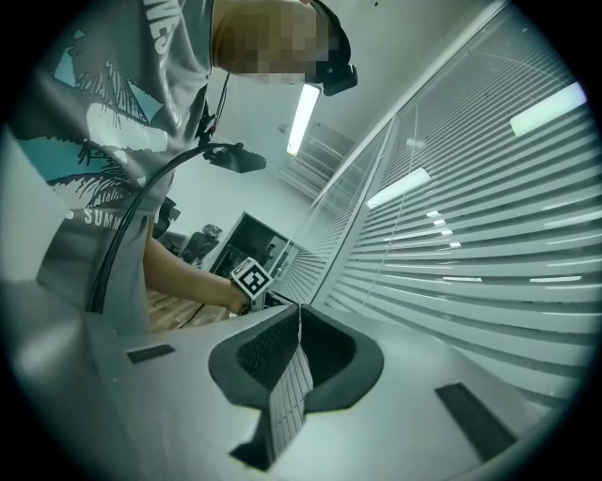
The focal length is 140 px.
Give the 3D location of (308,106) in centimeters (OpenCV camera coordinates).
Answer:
(8.5, -163.1, 139.4)

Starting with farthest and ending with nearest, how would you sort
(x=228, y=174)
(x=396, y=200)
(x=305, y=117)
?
(x=228, y=174)
(x=305, y=117)
(x=396, y=200)

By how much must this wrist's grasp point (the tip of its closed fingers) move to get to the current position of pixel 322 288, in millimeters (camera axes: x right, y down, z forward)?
(67, 96, 285)

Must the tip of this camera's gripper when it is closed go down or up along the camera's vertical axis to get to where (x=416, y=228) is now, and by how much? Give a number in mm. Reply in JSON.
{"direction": "up", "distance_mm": 70}

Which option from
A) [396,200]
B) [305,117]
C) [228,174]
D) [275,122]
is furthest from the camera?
[228,174]

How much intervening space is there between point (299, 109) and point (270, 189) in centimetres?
230.0

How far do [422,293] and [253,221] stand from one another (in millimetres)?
3640

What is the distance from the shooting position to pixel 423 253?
7.49 inches

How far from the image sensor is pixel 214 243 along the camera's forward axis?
7.085ft

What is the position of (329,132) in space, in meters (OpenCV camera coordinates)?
(0.557, -2.047, 2.384)

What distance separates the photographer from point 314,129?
243.9 cm

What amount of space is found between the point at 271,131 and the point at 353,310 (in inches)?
140.13

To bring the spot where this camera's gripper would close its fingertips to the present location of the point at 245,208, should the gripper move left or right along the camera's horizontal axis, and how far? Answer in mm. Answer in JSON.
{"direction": "left", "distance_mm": 1402}

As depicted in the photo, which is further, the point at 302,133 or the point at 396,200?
the point at 302,133

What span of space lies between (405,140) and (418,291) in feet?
2.086

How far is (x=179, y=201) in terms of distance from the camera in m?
2.838

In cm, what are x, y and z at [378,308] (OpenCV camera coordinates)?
(13.9, 12.9, 22.1)

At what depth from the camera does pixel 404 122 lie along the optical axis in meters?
0.532

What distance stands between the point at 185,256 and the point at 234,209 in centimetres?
182.8

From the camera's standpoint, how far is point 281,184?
3.685 m

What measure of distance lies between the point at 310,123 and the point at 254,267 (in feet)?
10.194

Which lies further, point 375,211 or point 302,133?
point 302,133

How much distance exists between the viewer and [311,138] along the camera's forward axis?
7.527 ft

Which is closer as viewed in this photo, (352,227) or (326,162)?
(352,227)

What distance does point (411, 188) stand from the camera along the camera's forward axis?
0.298m

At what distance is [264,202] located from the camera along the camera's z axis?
352.8 cm

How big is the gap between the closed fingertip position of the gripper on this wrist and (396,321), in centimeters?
18.0
